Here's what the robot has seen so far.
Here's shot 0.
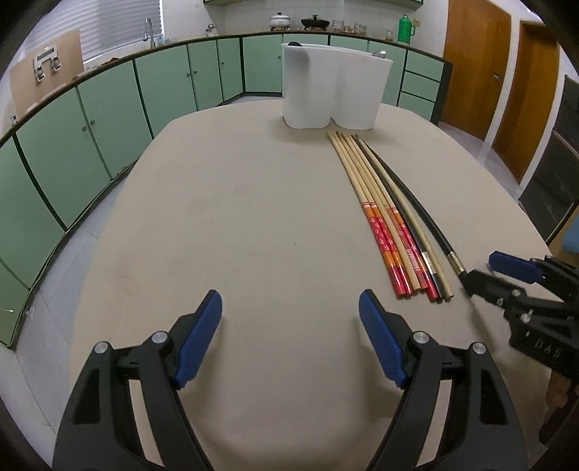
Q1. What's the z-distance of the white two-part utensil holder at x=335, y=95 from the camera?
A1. Approximately 10.1 inches

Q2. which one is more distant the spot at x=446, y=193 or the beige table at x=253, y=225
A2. The spot at x=446, y=193

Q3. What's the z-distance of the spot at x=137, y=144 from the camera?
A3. Approximately 44.4 inches

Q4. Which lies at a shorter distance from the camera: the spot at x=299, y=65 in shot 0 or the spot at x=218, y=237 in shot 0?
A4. The spot at x=218, y=237 in shot 0

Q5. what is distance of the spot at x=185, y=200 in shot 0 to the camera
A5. Approximately 7.4 inches

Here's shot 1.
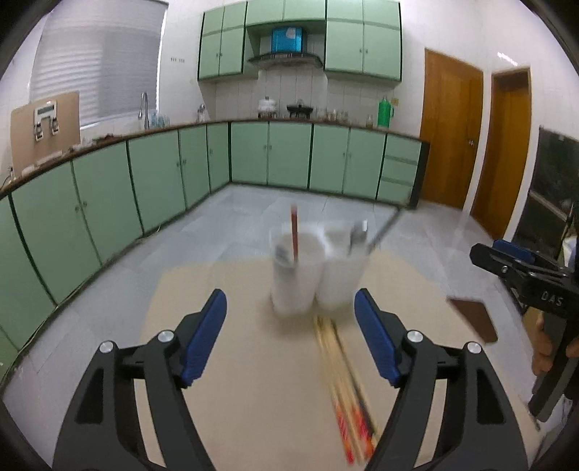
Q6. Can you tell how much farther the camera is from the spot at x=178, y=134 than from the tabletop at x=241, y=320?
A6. Approximately 45.3 inches

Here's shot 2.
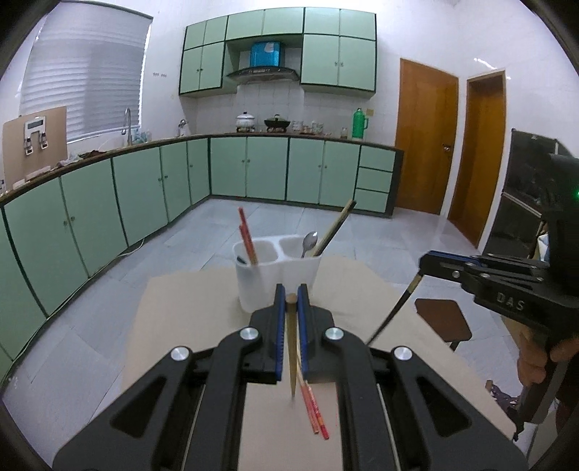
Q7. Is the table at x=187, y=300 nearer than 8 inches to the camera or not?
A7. No

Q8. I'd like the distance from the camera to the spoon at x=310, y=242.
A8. Approximately 15.8 inches

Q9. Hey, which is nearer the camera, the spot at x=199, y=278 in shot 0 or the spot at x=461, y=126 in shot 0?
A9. The spot at x=199, y=278 in shot 0

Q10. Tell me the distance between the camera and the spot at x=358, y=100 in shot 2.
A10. Approximately 88.1 inches

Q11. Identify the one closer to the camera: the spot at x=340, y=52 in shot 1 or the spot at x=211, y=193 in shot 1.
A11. The spot at x=340, y=52 in shot 1

